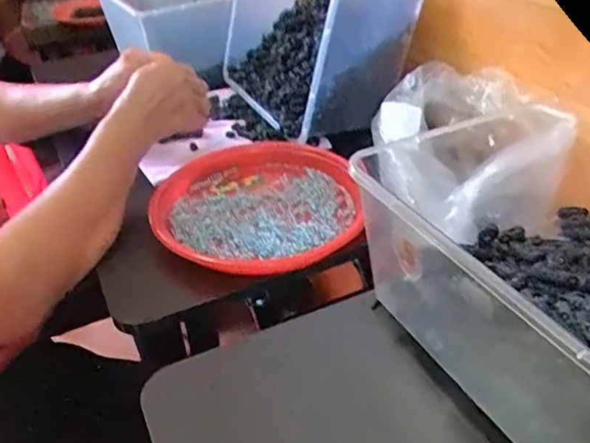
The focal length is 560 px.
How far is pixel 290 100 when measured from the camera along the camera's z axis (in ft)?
2.539

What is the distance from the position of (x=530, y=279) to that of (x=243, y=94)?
0.552m

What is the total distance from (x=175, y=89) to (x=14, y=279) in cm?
29.8

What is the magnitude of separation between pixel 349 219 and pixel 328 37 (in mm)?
228

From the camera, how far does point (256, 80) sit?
2.969 ft

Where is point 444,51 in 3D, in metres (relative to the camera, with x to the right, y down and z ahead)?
(0.197, -0.224, 0.740)

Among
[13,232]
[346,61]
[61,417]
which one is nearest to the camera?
[13,232]

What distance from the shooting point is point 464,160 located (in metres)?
0.682

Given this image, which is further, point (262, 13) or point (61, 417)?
point (262, 13)

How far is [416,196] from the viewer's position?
1.957 feet

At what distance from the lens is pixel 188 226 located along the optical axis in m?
0.608

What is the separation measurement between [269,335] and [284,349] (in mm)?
17

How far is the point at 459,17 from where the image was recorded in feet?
2.406

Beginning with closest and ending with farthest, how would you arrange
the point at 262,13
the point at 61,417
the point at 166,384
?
1. the point at 166,384
2. the point at 61,417
3. the point at 262,13

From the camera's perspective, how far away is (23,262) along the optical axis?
0.589 m

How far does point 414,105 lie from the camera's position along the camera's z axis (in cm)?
68.7

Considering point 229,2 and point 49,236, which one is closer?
point 49,236

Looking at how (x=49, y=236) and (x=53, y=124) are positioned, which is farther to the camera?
(x=53, y=124)

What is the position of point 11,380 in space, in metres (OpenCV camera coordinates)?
(-0.333, 0.186, 0.648)

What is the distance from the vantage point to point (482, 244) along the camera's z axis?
21.03 inches

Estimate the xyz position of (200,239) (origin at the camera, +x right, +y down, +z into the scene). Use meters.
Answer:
(-0.100, 0.019, 0.589)

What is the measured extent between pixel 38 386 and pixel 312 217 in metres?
0.372

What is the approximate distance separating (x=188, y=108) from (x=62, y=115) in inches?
8.82
